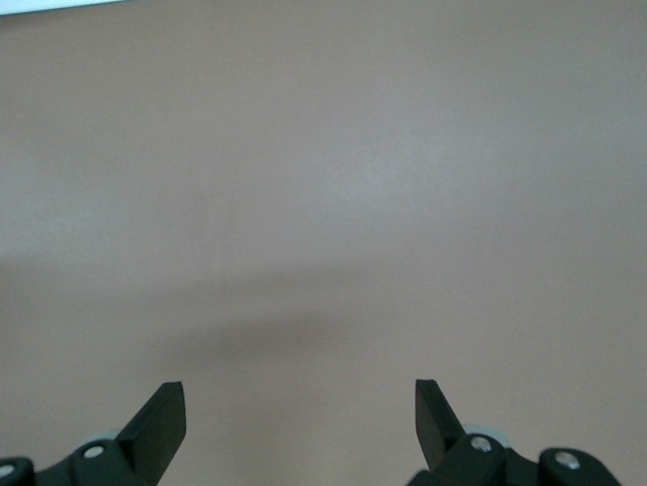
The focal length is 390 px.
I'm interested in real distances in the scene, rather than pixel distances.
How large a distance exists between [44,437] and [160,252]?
38.2 cm

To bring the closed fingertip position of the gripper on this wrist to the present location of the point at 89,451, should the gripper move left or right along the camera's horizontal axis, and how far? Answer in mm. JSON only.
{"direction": "left", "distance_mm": 51}

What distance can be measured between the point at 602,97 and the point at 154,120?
68.8 cm

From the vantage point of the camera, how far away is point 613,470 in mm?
632

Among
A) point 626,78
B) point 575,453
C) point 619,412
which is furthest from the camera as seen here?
point 619,412

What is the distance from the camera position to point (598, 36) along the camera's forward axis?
0.577 meters

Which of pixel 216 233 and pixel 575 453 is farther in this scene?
pixel 216 233

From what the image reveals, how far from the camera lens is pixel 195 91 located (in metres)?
0.605

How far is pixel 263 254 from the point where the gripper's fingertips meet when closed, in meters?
0.470

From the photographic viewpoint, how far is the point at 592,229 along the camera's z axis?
601 millimetres

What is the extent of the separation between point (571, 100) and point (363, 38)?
0.329 m

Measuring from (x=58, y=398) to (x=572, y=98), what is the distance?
958mm

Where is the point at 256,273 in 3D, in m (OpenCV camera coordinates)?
(-0.111, 0.047, 0.626)

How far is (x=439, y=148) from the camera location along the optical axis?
599 mm

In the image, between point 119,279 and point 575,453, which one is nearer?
point 575,453

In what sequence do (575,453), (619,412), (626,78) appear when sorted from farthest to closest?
(619,412), (626,78), (575,453)

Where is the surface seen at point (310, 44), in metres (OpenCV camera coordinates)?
(-0.023, -0.305, 0.593)

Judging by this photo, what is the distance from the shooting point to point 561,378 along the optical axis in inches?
24.51

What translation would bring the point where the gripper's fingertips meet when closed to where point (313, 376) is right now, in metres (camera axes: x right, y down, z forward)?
(-0.009, 0.154, 0.473)

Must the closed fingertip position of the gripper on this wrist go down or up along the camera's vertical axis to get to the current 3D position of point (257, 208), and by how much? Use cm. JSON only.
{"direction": "up", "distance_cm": 11.7}

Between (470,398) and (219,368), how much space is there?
41.1cm

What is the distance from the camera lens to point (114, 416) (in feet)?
2.146

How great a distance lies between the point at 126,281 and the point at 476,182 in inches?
22.81

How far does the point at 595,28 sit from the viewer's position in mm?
577

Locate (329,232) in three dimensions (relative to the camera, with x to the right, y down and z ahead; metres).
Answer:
(0.005, -0.019, 0.616)

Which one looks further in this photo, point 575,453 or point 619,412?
point 619,412

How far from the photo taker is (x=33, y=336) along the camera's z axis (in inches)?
25.48
